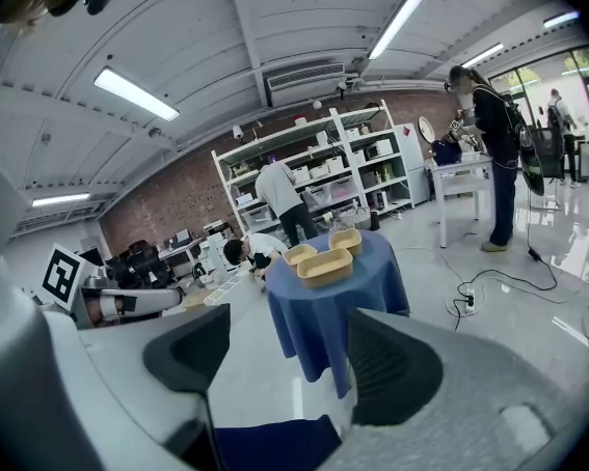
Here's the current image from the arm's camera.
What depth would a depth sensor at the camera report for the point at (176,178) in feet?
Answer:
about 8.8 feet
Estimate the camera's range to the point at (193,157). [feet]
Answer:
about 8.5 feet
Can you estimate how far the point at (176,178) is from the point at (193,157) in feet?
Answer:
about 2.0 feet
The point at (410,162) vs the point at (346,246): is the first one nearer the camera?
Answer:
no
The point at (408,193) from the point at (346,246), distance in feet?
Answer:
about 8.8 feet
